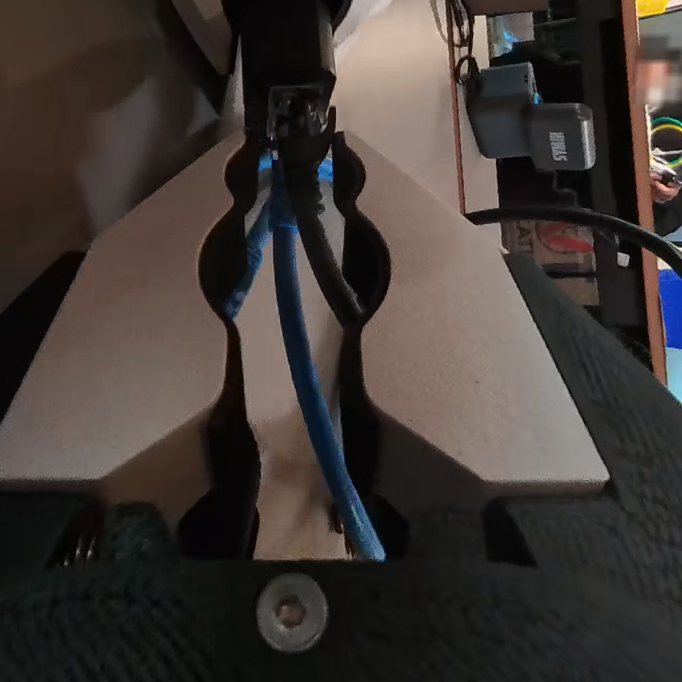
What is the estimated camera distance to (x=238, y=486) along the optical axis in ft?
0.593

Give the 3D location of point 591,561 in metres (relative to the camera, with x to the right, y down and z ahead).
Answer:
(0.023, 0.019, 0.066)

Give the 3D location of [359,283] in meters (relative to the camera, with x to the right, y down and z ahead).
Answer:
(0.003, -0.012, 0.109)

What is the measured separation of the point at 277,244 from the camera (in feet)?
0.477

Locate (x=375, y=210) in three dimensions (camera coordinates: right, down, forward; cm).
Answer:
(0.6, -2.3, 10.3)

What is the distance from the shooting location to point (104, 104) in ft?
0.403

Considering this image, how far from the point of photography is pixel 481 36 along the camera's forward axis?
538mm

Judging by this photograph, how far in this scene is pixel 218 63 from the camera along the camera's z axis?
0.150m

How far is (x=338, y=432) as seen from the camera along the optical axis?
0.811ft

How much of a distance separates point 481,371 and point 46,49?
10.1 centimetres

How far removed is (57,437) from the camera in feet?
0.233

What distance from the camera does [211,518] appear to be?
17.1cm

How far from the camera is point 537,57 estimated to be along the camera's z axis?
1790 mm
